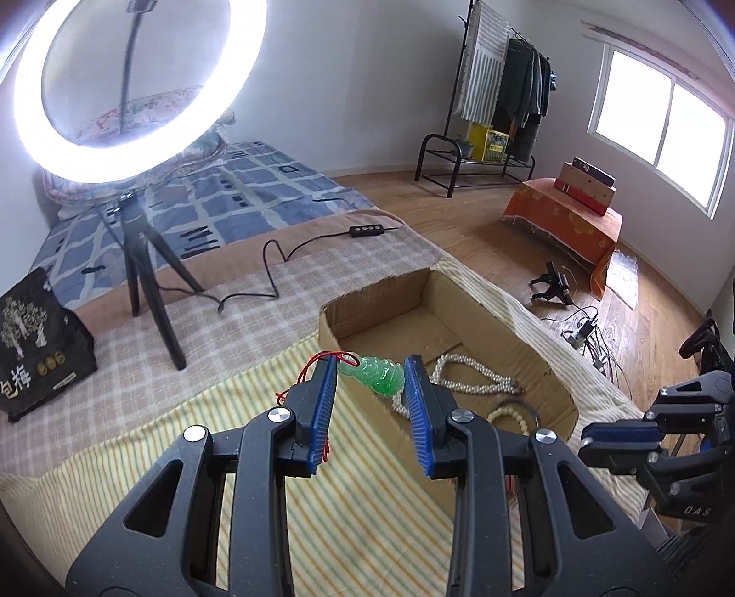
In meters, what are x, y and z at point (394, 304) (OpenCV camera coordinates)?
(0.033, 0.018, 0.351)

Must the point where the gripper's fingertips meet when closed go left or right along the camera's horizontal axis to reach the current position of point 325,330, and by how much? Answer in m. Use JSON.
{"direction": "left", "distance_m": 0.040}

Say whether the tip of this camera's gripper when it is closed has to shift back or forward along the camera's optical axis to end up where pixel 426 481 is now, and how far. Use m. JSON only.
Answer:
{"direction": "forward", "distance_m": 0.061}

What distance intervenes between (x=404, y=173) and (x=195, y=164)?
1.55 meters

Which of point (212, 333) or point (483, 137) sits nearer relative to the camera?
point (212, 333)

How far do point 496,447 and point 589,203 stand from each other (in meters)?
1.93

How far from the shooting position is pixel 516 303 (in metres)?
0.42

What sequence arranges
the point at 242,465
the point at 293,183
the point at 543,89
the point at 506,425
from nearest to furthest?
the point at 242,465
the point at 506,425
the point at 293,183
the point at 543,89

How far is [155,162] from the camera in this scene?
18.7 centimetres

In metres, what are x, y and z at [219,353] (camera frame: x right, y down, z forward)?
(-0.171, 0.073, 0.288)

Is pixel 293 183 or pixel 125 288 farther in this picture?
pixel 293 183

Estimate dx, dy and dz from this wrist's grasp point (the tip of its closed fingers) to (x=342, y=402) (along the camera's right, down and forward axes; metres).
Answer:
(-0.026, 0.078, 0.136)

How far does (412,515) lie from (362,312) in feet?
0.73

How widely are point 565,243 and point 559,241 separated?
3.8 cm

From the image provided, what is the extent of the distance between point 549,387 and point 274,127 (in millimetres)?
1609

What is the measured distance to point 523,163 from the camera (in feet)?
7.69

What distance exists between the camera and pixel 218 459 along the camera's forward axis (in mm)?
62

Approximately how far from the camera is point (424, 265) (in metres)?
0.48

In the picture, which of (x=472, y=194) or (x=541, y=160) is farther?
(x=541, y=160)

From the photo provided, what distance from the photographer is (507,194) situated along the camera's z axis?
2.10 meters

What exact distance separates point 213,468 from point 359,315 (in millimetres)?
265

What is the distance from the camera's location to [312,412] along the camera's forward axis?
79mm

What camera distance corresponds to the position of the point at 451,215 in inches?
58.93

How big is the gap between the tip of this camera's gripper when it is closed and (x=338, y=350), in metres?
0.12

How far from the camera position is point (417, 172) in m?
1.87

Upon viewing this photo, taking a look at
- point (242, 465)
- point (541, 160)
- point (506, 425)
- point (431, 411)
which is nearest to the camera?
point (242, 465)

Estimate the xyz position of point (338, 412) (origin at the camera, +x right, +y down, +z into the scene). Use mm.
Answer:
(-29, 120, 257)
